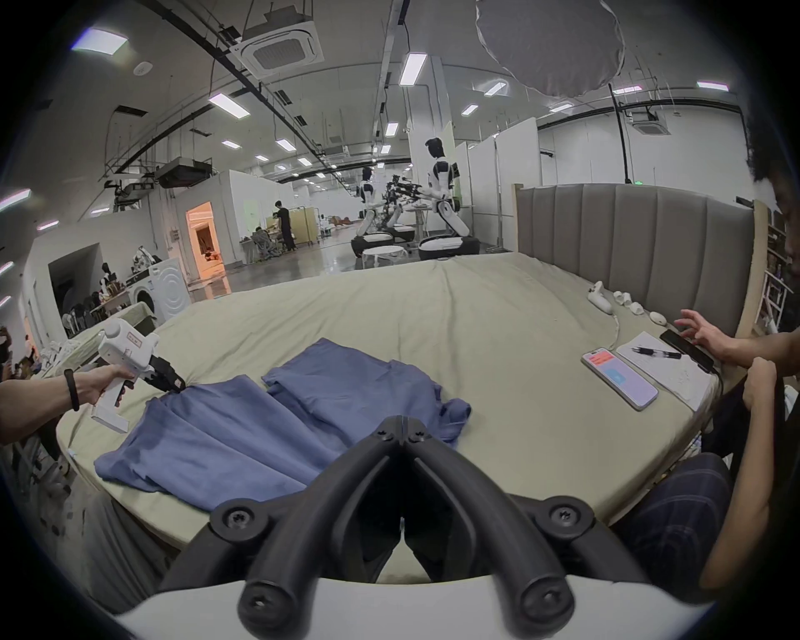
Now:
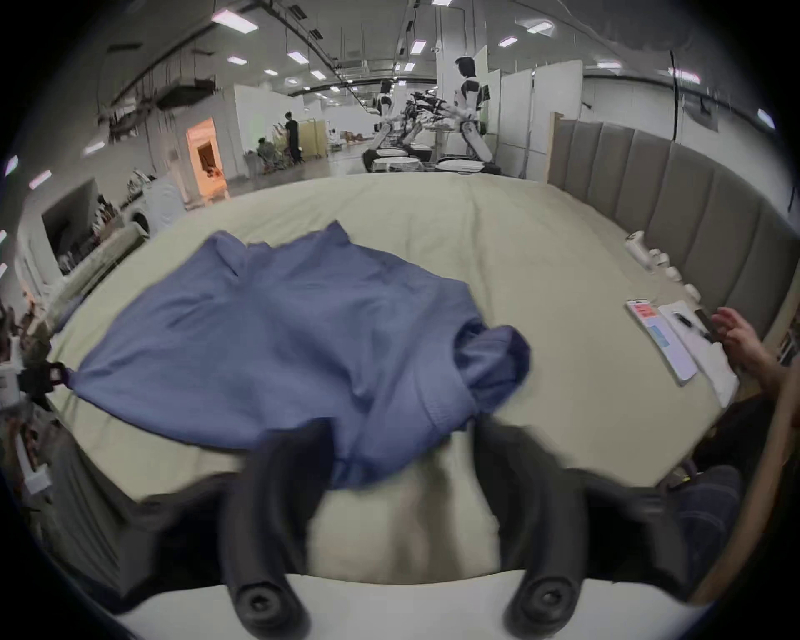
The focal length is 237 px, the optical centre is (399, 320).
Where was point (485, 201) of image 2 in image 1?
[460, 290]
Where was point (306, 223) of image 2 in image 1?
[313, 329]
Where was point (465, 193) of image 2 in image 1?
[443, 283]
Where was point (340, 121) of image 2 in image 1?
[327, 205]
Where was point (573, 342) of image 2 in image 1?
[529, 405]
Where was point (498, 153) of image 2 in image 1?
[475, 224]
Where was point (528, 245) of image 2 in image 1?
[495, 329]
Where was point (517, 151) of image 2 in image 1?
[491, 218]
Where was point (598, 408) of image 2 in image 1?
[550, 450]
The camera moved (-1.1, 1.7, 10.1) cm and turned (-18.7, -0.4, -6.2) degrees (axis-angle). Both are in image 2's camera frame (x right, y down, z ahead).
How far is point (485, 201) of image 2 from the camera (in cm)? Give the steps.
Same point in image 1: (460, 290)
Lens distortion: too large to triangulate
Depth ~ 53.7 cm
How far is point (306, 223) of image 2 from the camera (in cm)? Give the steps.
Same point in image 1: (313, 329)
Lens distortion: too large to triangulate
Depth ~ 43.6 cm
